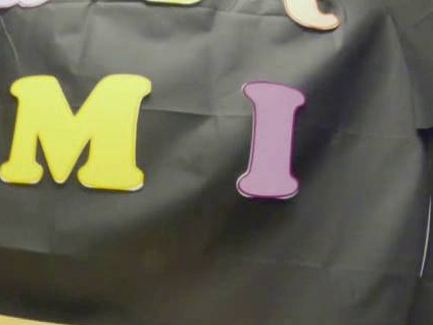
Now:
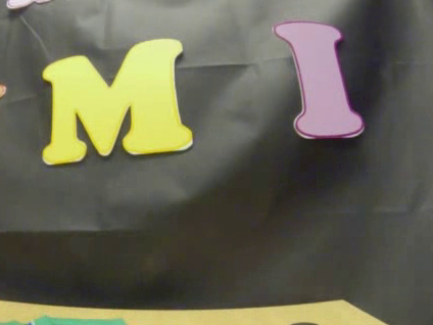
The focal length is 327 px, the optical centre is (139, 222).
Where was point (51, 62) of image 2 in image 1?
[21, 77]
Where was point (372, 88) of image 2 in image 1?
[317, 154]
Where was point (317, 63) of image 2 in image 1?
[272, 127]
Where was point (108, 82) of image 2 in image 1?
[73, 110]
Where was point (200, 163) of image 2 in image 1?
[146, 204]
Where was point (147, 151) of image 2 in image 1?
[99, 186]
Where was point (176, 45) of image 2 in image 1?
[145, 84]
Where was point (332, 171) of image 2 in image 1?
[261, 224]
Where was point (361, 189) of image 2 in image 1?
[283, 243]
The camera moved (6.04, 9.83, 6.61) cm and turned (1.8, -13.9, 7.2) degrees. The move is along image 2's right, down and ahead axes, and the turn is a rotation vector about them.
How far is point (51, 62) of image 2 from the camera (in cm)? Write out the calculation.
Match in image 1: (21, 77)
Lens distortion: too large to triangulate
Depth by eye: about 74.1 cm
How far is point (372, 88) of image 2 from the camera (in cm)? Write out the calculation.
Match in image 1: (317, 154)
Lens distortion: too large to triangulate
Depth by eye: about 50.7 cm
